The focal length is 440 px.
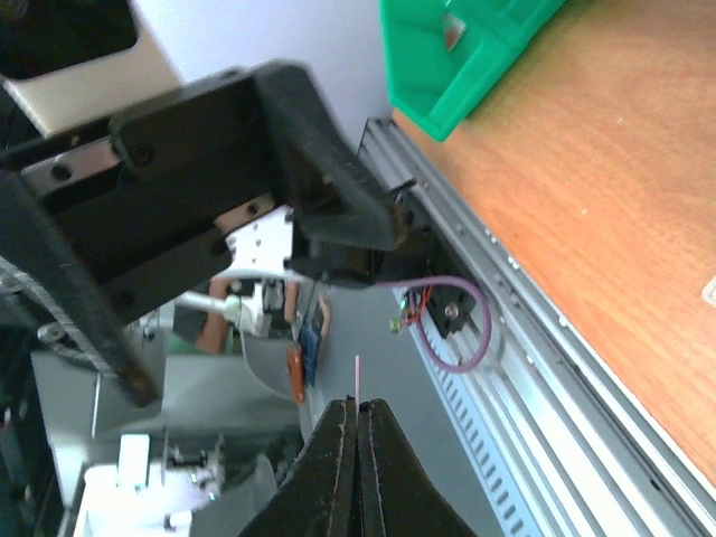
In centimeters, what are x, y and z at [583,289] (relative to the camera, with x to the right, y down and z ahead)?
(15.4, 1.6, 29.5)

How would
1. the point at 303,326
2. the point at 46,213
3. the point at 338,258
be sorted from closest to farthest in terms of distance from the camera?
the point at 46,213 → the point at 338,258 → the point at 303,326

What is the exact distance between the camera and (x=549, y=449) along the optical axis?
0.311 m

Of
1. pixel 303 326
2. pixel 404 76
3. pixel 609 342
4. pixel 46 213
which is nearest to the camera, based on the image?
pixel 46 213

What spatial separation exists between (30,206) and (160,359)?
95.0 centimetres

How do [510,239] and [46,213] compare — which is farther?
[510,239]

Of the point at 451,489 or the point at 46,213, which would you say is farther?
the point at 451,489

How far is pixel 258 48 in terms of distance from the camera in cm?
60.5

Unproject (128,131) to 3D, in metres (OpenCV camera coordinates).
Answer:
(-0.073, -0.043, 0.140)

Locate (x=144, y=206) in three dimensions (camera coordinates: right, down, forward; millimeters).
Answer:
(-78, -22, 162)

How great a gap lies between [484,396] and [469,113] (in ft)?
0.891

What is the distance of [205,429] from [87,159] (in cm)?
359.6

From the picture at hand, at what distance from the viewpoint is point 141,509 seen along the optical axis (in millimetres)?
3267

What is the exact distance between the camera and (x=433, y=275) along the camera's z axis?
1.494 feet

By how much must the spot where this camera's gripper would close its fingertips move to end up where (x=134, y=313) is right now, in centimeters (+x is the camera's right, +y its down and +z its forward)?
(-8.4, -1.5, 7.1)

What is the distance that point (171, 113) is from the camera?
146mm

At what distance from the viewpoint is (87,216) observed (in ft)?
0.501

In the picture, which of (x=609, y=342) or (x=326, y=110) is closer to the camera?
(x=326, y=110)

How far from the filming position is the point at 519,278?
14.14 inches

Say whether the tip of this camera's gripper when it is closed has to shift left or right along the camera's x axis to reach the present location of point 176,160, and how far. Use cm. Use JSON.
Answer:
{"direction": "left", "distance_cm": 6.3}

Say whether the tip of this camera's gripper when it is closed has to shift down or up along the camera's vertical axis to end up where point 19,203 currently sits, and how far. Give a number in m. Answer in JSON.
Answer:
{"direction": "up", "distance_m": 0.050}

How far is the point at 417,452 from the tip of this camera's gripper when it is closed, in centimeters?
42.8

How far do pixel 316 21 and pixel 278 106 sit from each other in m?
0.524

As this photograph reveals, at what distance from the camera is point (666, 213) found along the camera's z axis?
0.804 feet

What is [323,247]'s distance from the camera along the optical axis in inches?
16.10

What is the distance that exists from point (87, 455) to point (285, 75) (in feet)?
13.293

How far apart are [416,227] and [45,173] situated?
37.5cm
